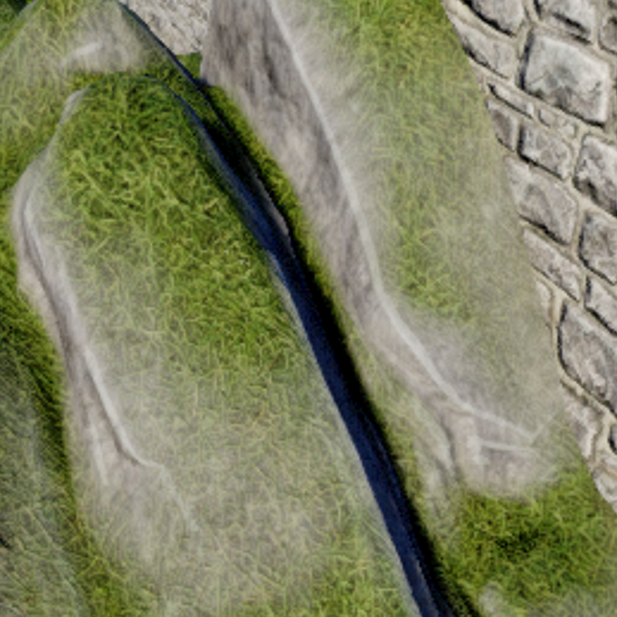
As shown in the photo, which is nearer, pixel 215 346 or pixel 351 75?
pixel 215 346

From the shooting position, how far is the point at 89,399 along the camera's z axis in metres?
4.62

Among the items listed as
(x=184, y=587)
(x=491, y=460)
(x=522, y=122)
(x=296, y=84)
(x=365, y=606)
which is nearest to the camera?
(x=365, y=606)

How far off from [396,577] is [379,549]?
17 centimetres

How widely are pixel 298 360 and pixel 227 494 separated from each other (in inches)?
31.7

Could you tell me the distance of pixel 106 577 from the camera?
4434 millimetres

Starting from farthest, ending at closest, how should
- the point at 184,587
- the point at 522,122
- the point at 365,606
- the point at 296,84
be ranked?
the point at 296,84, the point at 522,122, the point at 184,587, the point at 365,606

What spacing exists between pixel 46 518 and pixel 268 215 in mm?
2409

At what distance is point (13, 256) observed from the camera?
17.5ft

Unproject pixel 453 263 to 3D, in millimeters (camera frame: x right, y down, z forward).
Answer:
(1057, -319, 5308)

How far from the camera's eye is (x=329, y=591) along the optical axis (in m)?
4.03

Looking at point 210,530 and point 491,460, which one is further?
point 491,460

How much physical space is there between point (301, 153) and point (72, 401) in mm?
2481

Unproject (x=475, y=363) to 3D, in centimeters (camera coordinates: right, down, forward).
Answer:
(121, 39, 528)

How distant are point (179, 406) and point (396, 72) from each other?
2.82 meters

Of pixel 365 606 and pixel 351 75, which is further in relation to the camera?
pixel 351 75

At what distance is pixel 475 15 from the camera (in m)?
5.21

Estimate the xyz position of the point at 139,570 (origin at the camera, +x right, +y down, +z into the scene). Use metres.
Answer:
(-0.88, 1.43, 4.37)

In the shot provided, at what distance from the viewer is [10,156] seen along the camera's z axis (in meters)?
5.97

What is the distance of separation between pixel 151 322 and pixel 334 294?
162cm

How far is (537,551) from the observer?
16.6 ft

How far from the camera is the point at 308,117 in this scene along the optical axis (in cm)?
579

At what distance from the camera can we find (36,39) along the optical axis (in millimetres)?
6182
